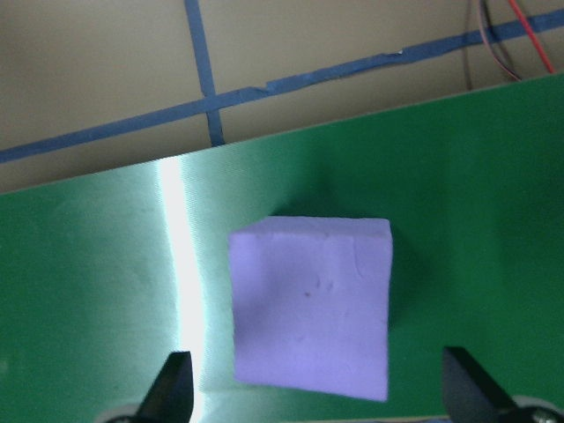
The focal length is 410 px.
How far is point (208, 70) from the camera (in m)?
0.284
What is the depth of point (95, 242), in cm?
23.2
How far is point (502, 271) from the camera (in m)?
0.187
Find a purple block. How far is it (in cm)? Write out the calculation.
Position in the image: (310, 304)
Opposite edges: (233, 305), (388, 310)
Span in the image = √((388 - 233)² + (310 - 305)²) = 155 px
Real span ≈ 6.1 cm
Depth = focal length · real span / span in the image = 410 · 6.1 / 155 = 16.1 cm
